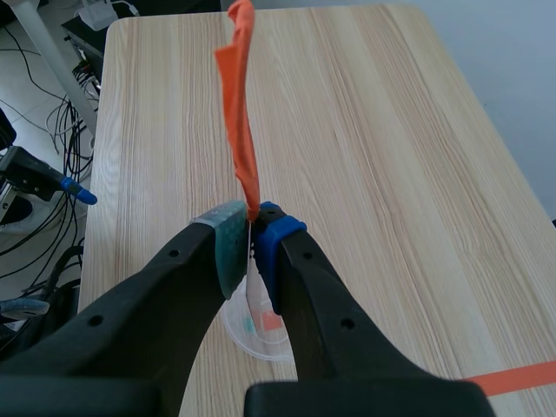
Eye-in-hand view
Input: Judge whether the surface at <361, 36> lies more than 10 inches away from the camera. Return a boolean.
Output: true
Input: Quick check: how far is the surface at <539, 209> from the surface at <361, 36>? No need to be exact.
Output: roughly 16 inches
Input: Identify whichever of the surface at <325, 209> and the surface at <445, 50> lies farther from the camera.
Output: the surface at <445, 50>
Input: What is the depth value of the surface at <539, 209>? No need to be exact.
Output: roughly 18 inches
